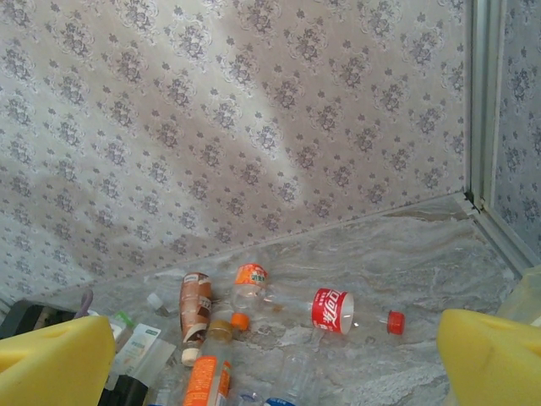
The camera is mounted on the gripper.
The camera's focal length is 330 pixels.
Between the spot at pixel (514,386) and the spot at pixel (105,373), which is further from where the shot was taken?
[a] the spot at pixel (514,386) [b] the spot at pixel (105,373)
[b] the spot at pixel (105,373)
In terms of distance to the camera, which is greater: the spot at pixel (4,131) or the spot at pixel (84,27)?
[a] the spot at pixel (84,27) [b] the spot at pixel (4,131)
[b] the spot at pixel (4,131)
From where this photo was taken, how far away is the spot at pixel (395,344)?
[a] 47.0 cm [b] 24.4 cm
[a] 47.0 cm
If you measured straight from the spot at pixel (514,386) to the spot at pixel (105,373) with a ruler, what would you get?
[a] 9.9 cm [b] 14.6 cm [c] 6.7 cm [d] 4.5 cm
[a] 9.9 cm
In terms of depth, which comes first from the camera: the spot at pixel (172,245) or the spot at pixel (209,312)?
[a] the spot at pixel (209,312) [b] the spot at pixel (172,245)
[a] the spot at pixel (209,312)
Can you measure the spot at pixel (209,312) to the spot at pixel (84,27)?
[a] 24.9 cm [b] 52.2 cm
[b] 52.2 cm
